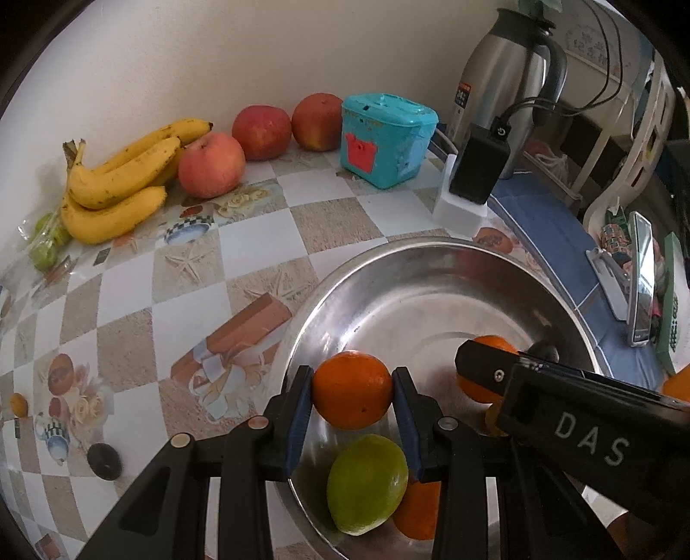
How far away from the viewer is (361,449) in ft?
0.37

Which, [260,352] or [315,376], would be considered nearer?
[315,376]

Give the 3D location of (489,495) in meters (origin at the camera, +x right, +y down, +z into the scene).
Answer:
(0.092, 0.126, 0.121)

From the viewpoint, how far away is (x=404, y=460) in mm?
111

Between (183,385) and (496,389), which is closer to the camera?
(496,389)

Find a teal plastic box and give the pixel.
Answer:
(386,140)

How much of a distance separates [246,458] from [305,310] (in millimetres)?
90

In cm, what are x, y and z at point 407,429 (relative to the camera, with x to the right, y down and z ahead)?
(2.1, 4.5, 8.6)

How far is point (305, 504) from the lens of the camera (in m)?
0.10

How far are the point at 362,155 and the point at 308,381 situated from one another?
0.22 meters

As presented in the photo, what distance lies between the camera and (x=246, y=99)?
26.2 centimetres

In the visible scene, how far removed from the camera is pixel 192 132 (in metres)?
0.21

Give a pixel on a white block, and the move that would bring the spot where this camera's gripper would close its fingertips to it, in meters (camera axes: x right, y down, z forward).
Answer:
(459, 214), offset (0.101, -0.117, 0.090)

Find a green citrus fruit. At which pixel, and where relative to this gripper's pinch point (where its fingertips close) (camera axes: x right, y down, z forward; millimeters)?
(367, 485), offset (8, 47, -31)

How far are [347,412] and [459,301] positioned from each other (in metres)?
0.13

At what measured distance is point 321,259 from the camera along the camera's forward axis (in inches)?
7.84

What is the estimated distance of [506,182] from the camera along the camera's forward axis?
308mm

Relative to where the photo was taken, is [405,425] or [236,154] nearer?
[405,425]

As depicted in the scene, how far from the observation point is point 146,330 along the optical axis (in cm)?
15.6

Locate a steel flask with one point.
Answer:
(509, 86)

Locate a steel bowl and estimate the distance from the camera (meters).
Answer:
(410,244), 0.172 meters

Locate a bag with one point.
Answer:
[45, 241]

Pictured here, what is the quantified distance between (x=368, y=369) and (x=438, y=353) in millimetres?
81
